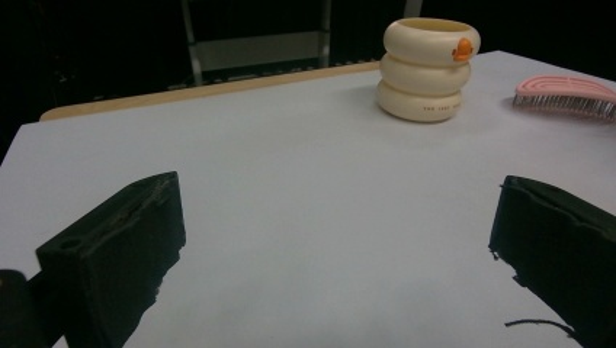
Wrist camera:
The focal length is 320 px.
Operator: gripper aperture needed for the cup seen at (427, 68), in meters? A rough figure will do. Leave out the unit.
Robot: 0.10
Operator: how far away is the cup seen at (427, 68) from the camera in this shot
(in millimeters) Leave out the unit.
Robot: 332
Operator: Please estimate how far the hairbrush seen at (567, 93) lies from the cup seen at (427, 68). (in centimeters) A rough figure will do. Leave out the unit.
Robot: 19
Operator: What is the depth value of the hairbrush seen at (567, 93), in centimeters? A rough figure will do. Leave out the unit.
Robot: 38
